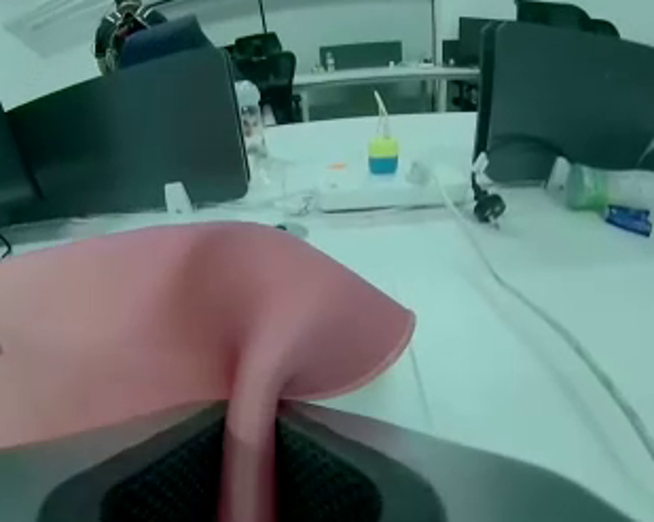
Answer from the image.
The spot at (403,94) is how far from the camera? It's 315.3cm away.
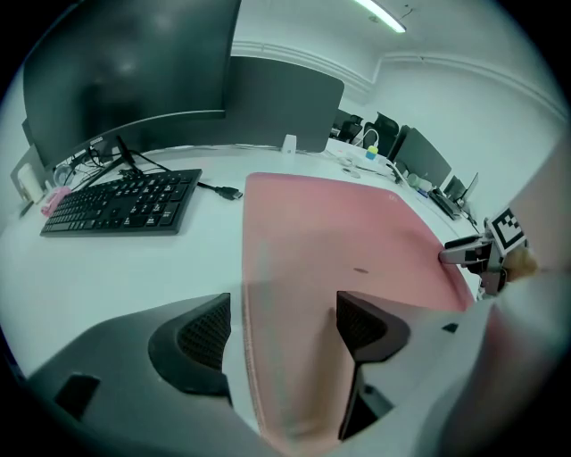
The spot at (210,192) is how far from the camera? It's 19.5cm away.
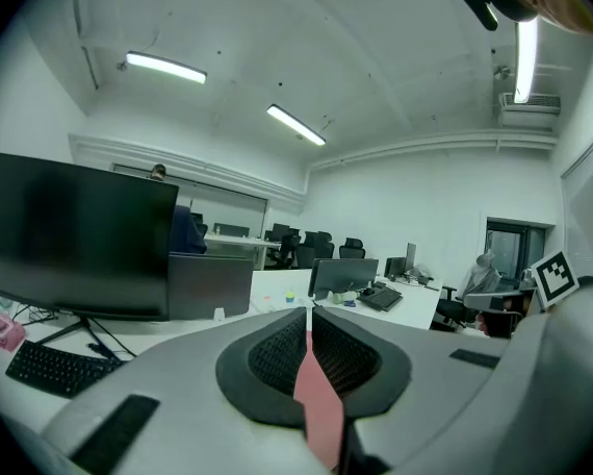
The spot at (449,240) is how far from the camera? It's 174.7cm away.
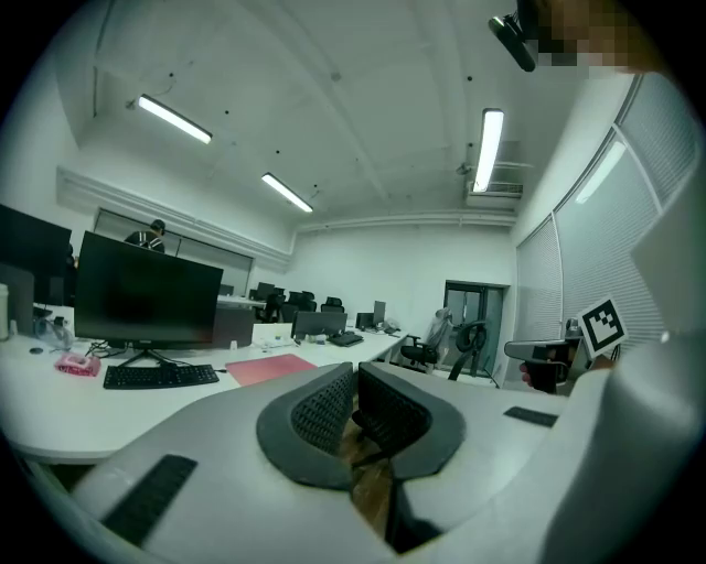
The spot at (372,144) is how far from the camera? It's 212.0cm away.
